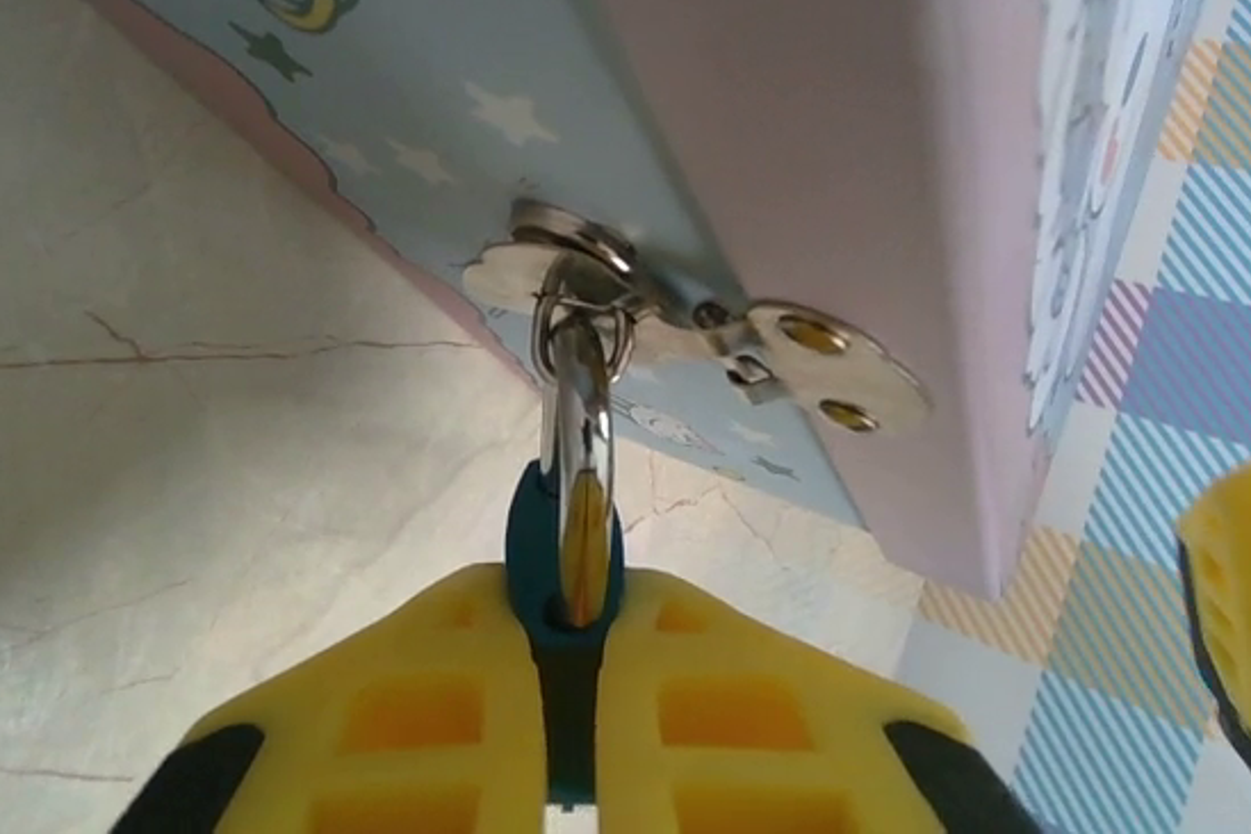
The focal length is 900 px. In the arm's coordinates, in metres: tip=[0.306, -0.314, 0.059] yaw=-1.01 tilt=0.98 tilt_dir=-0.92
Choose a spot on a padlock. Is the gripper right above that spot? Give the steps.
Padlock: at (570, 607)
Spot straight below the gripper: (302, 502)
Offset right in the picture ≈ -0.008 m (measured in the arm's xy plane; from this camera angle, the point appears right of the landing spot)
Offset up in the picture ≈ 0.012 m (measured in the arm's xy plane; from this camera angle, the point appears below the landing spot)
Picture right, in the arm's axes = (cos(yaw), sin(yaw)) = (cos(-1.01), sin(-1.01)) = (0.532, -0.847)
Picture up, in the arm's axes = (-sin(yaw), cos(yaw)) = (0.847, 0.532)
Move = offset right × picture right + offset up × picture up = -0.008 × (0.532, -0.847) + 0.012 × (0.847, 0.532) = (0.006, 0.013) m
Goal = tip + move = (0.306, -0.314) + (0.006, 0.013) = (0.312, -0.301) m
Distance to move = √(0.006² + 0.013²) = 0.014 m
Lined up (within 0.02 m)? 0.014 < 0.02, so yes
